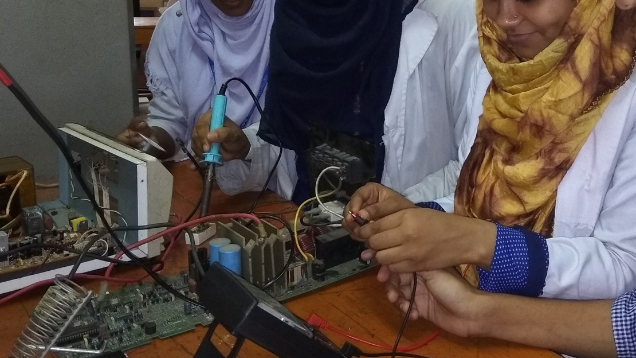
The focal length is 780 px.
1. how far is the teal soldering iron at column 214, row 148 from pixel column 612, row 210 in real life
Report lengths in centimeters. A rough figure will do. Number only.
59
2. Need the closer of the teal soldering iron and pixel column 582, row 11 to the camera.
pixel column 582, row 11
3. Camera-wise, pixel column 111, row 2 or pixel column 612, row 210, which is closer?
pixel column 612, row 210
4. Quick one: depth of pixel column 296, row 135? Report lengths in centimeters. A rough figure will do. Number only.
141
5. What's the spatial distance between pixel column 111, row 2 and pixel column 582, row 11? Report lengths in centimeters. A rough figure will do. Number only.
95
